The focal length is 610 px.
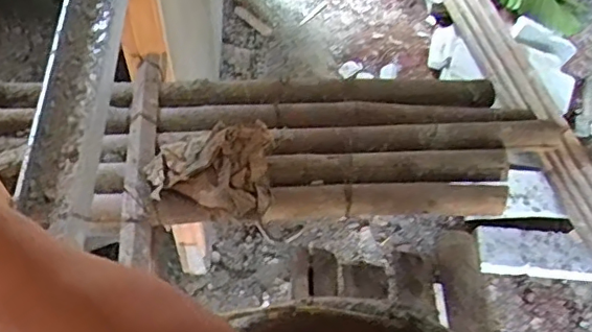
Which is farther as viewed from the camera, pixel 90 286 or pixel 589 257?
pixel 589 257

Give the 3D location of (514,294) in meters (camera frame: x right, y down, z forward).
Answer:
(0.923, 0.547, 2.566)

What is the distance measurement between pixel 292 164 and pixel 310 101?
0.169m

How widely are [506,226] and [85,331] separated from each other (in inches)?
101.12

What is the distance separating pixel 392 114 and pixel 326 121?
0.111 meters

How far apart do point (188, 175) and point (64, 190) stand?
24.2 cm

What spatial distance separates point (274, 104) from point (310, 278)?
0.331 metres

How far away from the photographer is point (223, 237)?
8.485 feet

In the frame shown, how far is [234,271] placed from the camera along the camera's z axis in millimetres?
2531

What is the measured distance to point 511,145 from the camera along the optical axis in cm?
102.3

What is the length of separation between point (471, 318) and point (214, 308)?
193.8 cm

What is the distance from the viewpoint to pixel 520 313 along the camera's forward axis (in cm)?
256.4

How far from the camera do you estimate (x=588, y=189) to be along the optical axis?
2.463m

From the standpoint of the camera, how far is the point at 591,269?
100.81 inches

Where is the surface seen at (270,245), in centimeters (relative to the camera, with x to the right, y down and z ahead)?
(-10.9, 34.1, 258.6)

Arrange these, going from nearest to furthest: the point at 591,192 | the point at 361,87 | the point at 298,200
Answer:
the point at 298,200 < the point at 361,87 < the point at 591,192

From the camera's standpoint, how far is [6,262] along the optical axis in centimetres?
31.6

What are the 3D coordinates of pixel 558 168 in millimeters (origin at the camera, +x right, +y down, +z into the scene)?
(1035, 10, 2397)

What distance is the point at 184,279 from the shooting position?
2.483m

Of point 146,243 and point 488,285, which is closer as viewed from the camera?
point 146,243

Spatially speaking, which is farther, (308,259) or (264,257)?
(264,257)

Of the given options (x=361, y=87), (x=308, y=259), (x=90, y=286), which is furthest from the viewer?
(x=361, y=87)

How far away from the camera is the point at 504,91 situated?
8.913ft
